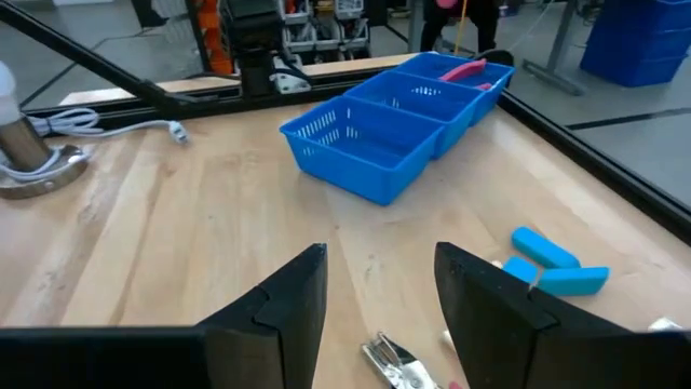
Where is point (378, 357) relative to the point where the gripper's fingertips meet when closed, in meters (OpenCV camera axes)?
(0.011, 0.093, 0.130)

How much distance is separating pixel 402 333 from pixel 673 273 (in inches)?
9.23

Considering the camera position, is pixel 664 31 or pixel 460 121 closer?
pixel 460 121

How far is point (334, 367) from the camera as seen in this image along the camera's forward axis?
0.238 metres

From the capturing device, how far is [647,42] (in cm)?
239.7

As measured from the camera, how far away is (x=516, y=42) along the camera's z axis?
3.481 meters

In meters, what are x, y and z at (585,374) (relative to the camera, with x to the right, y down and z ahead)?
(0.033, 0.025, 0.047)

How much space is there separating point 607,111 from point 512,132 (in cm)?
246.3

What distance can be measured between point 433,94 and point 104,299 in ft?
1.449

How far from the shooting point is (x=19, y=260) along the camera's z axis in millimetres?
328

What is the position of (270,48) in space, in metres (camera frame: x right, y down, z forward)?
(-0.119, -0.227, 0.533)

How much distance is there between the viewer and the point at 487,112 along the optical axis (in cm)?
51.8

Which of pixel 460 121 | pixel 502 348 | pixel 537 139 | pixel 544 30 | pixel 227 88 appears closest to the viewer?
pixel 502 348

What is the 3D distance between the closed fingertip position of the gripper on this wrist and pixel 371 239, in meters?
0.224

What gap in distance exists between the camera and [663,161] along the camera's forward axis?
1860mm

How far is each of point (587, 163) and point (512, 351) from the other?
1.388 ft

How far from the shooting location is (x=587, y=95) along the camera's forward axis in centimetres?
255.1

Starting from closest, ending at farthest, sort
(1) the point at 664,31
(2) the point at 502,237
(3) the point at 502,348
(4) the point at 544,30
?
(3) the point at 502,348 → (2) the point at 502,237 → (1) the point at 664,31 → (4) the point at 544,30

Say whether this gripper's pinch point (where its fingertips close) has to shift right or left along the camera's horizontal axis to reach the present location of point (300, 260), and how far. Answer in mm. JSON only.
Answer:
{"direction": "left", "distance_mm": 23}

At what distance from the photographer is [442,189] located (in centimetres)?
38.6

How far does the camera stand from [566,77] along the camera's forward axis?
9.173 feet

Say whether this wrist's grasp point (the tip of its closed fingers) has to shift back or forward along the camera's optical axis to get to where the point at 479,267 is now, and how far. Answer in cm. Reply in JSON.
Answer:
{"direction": "back", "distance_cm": 2.5}

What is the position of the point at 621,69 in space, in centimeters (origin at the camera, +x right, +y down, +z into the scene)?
(208.4, -95.8, 261.1)

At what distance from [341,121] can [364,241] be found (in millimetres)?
189

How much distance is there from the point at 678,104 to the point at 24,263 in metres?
3.374

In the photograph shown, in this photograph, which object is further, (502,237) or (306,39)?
(306,39)

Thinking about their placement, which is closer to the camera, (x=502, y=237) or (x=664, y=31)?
(x=502, y=237)
